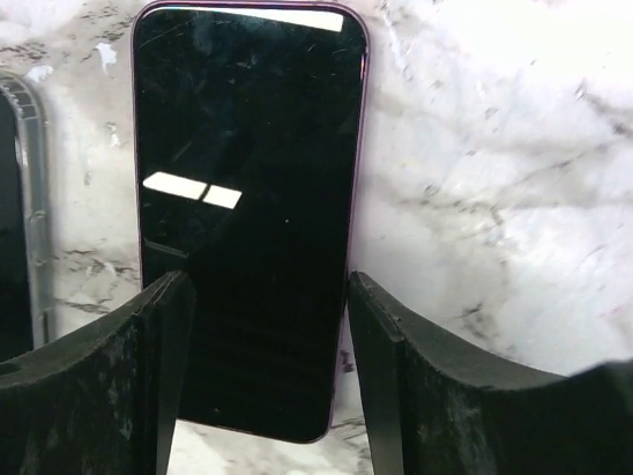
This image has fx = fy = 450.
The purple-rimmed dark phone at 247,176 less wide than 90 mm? Yes.
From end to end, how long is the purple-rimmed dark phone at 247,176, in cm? 15.1 cm.
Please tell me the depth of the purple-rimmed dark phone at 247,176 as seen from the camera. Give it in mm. 142 mm.
